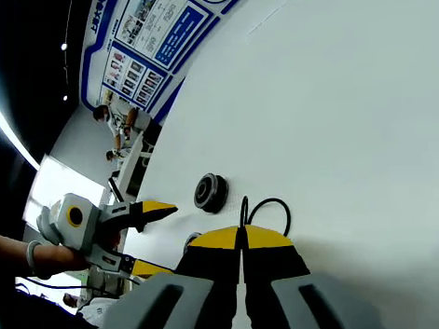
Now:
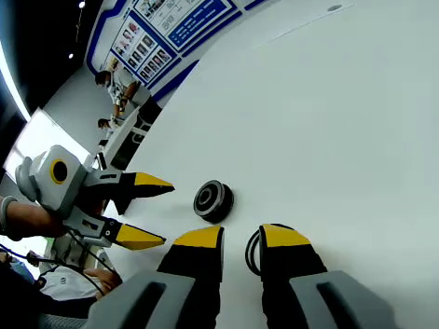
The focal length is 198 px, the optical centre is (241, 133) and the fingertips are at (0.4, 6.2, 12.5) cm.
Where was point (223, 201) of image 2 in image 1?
[218, 190]
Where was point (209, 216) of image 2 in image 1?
[207, 206]
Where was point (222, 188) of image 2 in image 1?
[215, 179]
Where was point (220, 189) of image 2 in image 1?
[213, 180]
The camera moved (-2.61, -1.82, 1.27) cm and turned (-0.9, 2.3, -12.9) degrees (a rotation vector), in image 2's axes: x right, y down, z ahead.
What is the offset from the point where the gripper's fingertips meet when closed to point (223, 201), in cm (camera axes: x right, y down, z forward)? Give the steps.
Same point in image 1: (218, 190)
Lens distortion: small
With the camera's turn undone = (218, 190) rotated by (0.9, -2.3, 12.9) degrees = (198, 180)
Parallax in x = 198 - 223 = -25 px
Pixels from centre = 198 - 241 = -43 px
Depth = (focal length * move right - pixels from centre * move ahead) / parallax = (198 * (-2.61) - (-43) * 1.27) / (-25) = (-516.78 - (-54.61)) / (-25) = -462.17 / (-25) = 18.5 cm
Right of the camera: about -1.7 cm
Down from the camera: about 6.7 cm
From the fingertips = (right, down, depth) - fingertips = (-1.7, 6.7, 18.5) - (0.4, 6.2, 12.5) = (-2.1, 0.5, 6.0) cm
Between the fingers? no
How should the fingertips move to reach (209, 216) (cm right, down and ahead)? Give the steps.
Same point in image 1: (207, 206)
Lens distortion: small
With the camera's turn undone = (207, 206) rotated by (0.9, -2.3, 12.9) degrees = (184, 193)
Parallax in x = 184 - 209 = -25 px
Pixels from centre = 184 - 241 = -57 px
Depth = (focal length * move right - pixels from centre * move ahead) / parallax = (198 * (-2.61) - (-57) * 1.27) / (-25) = (-516.78 - (-72.39)) / (-25) = -444.39 / (-25) = 17.8 cm
Right of the camera: about -3.1 cm
Down from the camera: about 8.1 cm
From the fingertips = (right, down, depth) - fingertips = (-3.1, 8.1, 17.8) - (0.4, 6.2, 12.5) = (-3.5, 1.9, 5.3) cm
Between the fingers? no
